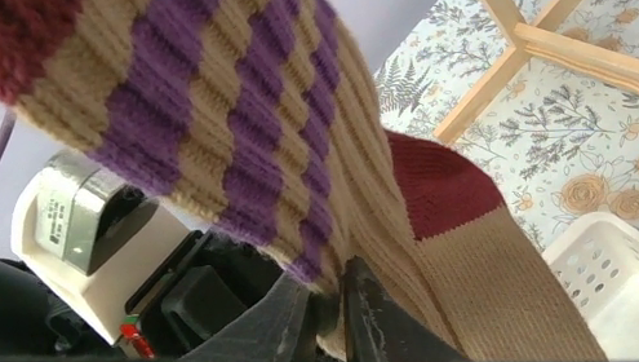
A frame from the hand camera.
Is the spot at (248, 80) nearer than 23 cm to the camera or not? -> Yes
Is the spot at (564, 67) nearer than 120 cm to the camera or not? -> Yes
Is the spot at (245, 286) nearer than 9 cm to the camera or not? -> No
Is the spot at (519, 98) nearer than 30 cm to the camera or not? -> No
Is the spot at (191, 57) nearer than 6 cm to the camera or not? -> No
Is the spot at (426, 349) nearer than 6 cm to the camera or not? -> No
